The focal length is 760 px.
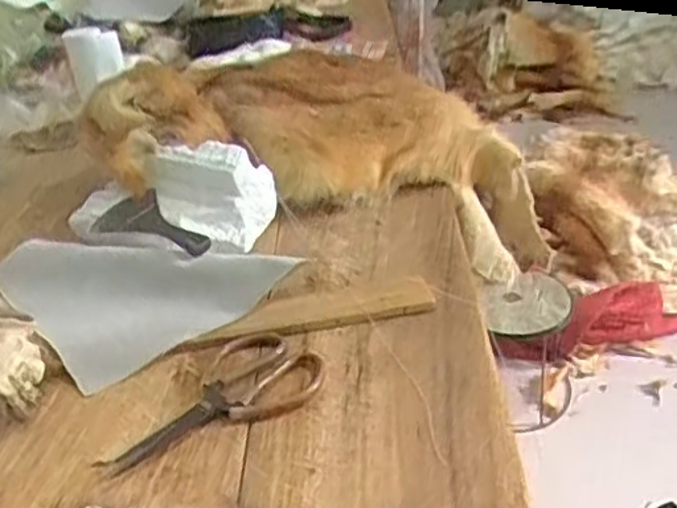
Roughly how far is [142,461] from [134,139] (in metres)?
0.402

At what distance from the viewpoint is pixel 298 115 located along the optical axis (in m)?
0.938

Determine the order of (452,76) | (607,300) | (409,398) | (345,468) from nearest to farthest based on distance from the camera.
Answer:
(345,468) → (409,398) → (607,300) → (452,76)

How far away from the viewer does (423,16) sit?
210.7 cm

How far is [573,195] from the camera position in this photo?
6.796 ft

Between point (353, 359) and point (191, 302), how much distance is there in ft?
0.565

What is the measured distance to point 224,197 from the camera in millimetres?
827

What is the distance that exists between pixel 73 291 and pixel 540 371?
1.402 meters

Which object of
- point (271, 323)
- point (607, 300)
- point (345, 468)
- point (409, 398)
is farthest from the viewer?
point (607, 300)

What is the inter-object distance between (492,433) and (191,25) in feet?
3.655

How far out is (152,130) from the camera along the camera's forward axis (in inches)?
34.56

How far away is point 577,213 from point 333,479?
1639 millimetres

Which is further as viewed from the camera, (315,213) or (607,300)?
(607,300)

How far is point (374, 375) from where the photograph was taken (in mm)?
671

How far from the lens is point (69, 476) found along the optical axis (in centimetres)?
59.2

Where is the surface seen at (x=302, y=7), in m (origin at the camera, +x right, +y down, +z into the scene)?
(-0.075, -0.507, 1.566)

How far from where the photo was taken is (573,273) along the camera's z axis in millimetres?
2012

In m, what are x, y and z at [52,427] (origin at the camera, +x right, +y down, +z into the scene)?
(-0.238, 0.145, 0.637)

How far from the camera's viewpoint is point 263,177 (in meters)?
0.841

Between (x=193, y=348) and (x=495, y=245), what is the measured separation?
45.4 centimetres

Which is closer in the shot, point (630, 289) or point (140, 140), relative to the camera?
point (140, 140)

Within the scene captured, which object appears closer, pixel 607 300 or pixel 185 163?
pixel 185 163

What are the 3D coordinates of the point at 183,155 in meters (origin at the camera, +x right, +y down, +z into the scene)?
(-0.176, -0.111, 0.864)
